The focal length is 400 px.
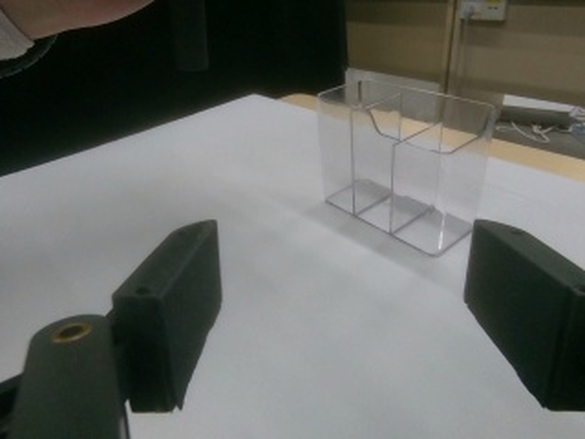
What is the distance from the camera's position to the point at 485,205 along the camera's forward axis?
343 millimetres

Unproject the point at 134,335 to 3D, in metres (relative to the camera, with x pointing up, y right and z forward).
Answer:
(-0.020, -0.027, 0.069)

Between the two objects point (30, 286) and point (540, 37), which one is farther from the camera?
point (540, 37)

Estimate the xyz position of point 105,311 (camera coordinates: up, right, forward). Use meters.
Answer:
(-0.065, -0.131, 0.282)

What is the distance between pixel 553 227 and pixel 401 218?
0.416ft

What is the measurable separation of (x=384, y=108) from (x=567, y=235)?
0.176 meters

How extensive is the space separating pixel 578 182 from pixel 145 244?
0.399 metres

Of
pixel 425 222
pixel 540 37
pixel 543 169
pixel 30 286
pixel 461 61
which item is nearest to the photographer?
pixel 425 222

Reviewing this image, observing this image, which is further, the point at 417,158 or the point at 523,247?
the point at 417,158

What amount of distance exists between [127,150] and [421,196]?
390 mm

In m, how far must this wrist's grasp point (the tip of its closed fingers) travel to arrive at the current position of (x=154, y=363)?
0.059

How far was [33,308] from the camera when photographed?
0.292 metres

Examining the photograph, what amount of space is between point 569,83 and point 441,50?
0.469 m

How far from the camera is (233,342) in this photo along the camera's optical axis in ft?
0.814

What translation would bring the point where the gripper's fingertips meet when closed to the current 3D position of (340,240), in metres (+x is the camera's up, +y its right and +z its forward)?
(-0.011, 0.026, 0.210)

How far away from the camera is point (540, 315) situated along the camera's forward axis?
0.073m

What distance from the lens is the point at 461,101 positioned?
28.5cm

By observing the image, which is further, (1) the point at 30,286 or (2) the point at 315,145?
(2) the point at 315,145

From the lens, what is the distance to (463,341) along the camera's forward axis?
0.232m

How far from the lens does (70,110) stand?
0.602m

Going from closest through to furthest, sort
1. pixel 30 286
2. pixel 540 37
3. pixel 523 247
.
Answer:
1. pixel 523 247
2. pixel 30 286
3. pixel 540 37

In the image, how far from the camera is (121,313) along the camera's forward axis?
0.225 feet

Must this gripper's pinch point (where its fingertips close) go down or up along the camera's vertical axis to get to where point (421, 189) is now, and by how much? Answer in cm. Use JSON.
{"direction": "up", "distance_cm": 2.7}

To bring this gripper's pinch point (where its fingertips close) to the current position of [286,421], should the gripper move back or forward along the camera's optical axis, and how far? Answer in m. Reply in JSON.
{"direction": "forward", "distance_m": 0.091}

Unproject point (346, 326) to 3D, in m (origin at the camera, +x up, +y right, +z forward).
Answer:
(-0.067, 0.034, 0.250)

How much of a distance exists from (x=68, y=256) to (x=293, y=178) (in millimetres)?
217

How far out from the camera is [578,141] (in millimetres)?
1753
